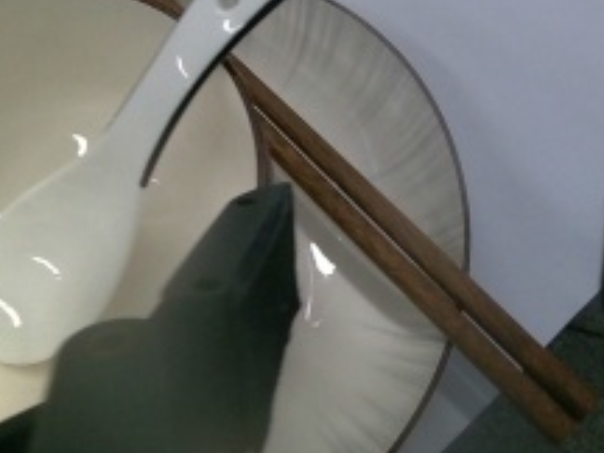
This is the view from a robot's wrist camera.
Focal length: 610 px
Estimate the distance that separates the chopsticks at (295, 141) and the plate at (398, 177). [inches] About 1.3 inches.
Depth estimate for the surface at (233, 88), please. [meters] About 0.139 meters.
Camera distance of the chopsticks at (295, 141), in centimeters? Approximately 17.7 centimeters.
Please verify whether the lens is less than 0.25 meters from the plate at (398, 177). yes
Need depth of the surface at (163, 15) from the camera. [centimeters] That's 14.8 centimeters.
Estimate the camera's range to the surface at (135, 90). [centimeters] 14.7 centimeters.
